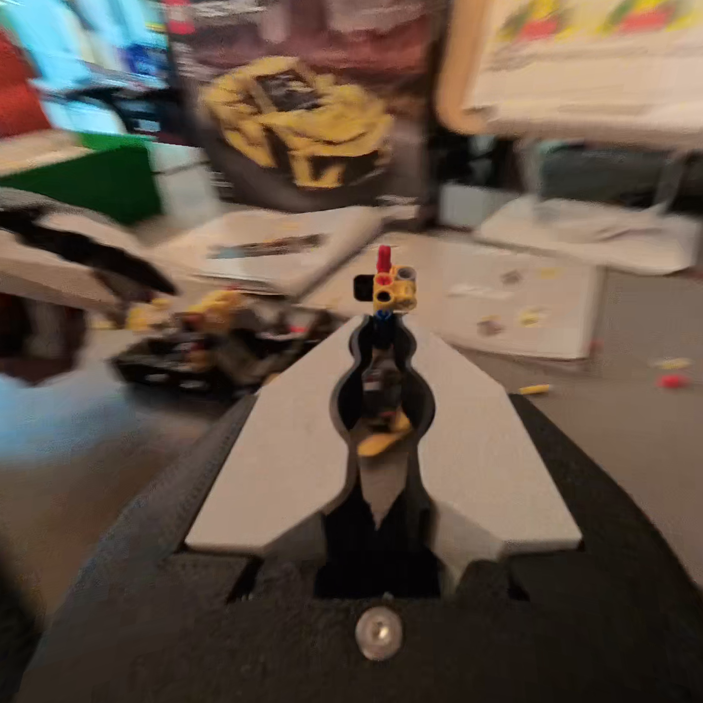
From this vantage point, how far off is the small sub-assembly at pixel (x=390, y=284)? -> 14.1 cm.
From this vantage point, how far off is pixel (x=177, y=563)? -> 6.3 cm.
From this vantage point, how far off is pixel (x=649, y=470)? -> 21.2 cm.
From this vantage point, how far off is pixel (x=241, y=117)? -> 57.2 cm.
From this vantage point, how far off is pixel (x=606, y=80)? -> 33.1 cm.
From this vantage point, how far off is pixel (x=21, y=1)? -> 452.2 cm.
